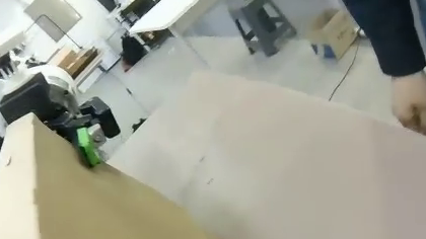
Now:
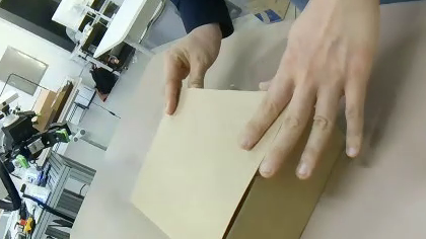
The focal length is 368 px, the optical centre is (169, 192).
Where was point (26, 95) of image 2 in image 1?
[50, 40]
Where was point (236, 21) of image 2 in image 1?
[288, 43]
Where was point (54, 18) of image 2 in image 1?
out of view
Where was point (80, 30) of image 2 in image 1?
out of view
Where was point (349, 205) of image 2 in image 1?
out of view
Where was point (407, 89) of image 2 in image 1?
out of view
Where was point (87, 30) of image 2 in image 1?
out of view
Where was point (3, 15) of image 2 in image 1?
out of view
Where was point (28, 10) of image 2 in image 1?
out of view
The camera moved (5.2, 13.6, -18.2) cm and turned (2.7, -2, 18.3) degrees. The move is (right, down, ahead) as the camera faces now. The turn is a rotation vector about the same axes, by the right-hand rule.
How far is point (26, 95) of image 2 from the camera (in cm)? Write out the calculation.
Match in image 1: (50, 40)
Lens distortion: too large to triangulate
Depth by eye ≈ 535.1 cm
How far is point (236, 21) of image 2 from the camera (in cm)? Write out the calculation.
Match in image 1: (288, 43)
Lens distortion: too large to triangulate
Depth by eye ≈ 253.1 cm
